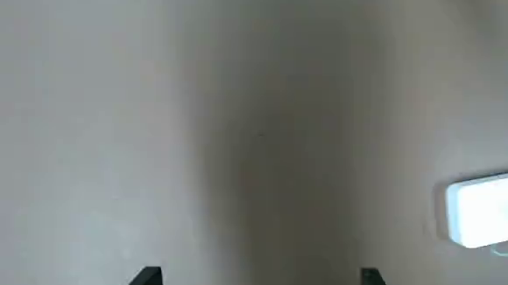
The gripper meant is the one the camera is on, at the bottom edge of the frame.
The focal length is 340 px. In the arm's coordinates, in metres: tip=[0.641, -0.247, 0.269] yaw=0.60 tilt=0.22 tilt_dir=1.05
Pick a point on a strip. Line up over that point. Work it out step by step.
Strip: at (503, 207)
Where the gripper would land: (235, 197)
Offset right in the image ~ 0.363 m
Offset up in the image ~ -0.022 m
Image right, in the arm's axes = (cos(yaw), sin(yaw)) = (cos(0.60), sin(0.60)) = (0.825, 0.565)
Image up, in the arm's axes = (-sin(yaw), cos(yaw)) = (-0.565, 0.825)
Move = offset right * image right + offset up * image up = 0.363 * (0.825, 0.565) + (-0.022) * (-0.565, 0.825) = (0.312, 0.187) m
New position = tip + move = (0.641, -0.247) + (0.312, 0.187) = (0.953, -0.060) m
Length of the move = sqrt(0.312**2 + 0.187**2) = 0.364 m
Lined up before the move (within 0.02 m)? 0.364 >= 0.02, so no
